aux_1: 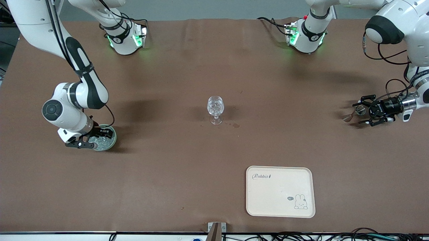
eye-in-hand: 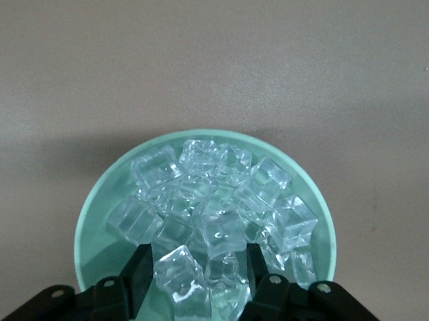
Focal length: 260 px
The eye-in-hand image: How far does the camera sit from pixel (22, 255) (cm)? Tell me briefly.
Looks like 18.5 centimetres.
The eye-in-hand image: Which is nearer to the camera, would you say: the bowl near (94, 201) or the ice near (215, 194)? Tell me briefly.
Looks like the bowl.
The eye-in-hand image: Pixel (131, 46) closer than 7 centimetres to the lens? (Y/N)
N
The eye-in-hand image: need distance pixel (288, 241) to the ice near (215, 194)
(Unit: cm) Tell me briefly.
5.2 centimetres or so.
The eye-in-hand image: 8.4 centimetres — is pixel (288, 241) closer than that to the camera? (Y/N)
N
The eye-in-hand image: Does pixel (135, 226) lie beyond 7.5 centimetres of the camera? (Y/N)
Y
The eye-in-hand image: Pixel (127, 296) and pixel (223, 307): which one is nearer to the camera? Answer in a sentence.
Pixel (127, 296) is closer to the camera.
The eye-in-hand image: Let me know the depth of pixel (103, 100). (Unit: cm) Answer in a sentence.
The depth is 17.0 centimetres.
